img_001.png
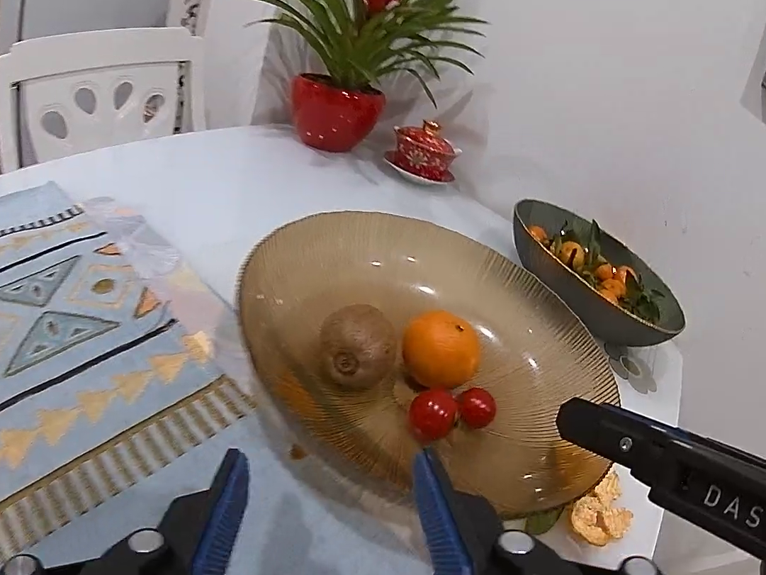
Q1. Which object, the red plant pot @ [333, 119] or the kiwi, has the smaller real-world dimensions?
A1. the kiwi

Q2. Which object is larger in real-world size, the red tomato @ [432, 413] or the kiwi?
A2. the kiwi

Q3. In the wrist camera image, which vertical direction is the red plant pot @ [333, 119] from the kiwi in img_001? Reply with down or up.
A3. up

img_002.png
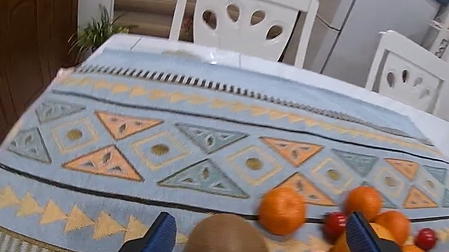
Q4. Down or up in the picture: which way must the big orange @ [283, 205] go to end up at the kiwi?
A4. down

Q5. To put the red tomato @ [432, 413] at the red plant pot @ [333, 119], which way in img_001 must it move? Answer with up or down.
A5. up

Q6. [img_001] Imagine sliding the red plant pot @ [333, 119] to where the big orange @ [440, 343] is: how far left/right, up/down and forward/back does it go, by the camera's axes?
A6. 6.6 centimetres to the right / 34.9 centimetres down / 31.6 centimetres back

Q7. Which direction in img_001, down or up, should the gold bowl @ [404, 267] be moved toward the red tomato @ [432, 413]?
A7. down

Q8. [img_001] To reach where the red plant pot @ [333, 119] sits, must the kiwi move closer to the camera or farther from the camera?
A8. farther

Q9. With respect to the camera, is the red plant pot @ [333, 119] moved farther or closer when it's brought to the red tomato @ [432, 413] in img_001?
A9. closer

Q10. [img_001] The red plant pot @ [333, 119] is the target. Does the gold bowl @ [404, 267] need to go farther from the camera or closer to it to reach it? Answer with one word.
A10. farther

